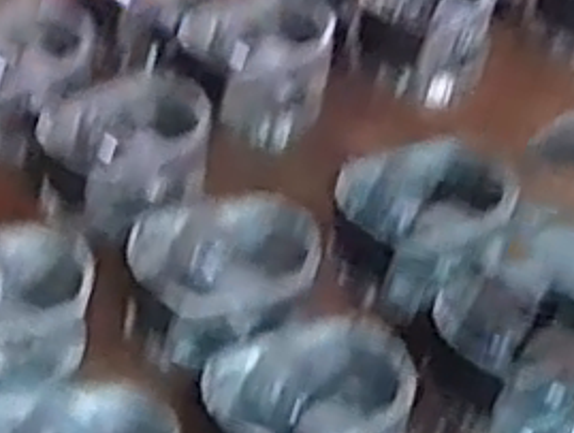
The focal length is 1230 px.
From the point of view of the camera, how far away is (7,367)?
1.525 feet

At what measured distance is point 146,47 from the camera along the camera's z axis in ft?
2.15

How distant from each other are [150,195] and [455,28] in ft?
0.67

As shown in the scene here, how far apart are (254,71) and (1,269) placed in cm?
18.5

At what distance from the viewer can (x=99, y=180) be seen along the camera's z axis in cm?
53.7

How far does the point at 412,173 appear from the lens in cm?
55.6

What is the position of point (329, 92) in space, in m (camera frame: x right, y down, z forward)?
(0.023, -0.066, 0.669)

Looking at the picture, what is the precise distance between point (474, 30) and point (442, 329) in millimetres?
239

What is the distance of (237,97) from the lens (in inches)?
24.02

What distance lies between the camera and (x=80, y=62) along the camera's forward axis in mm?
600

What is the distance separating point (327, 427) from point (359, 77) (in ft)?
0.91

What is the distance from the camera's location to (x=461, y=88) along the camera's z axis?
686 millimetres

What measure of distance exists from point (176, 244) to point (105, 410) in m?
0.10

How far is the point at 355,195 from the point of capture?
0.54 m

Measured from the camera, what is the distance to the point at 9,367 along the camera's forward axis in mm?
466

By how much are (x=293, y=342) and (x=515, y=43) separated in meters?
0.33

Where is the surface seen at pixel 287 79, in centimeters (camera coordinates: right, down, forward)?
(0.0, -6.8, 62.0)

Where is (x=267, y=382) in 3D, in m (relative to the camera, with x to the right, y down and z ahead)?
(-0.007, 0.062, 0.458)
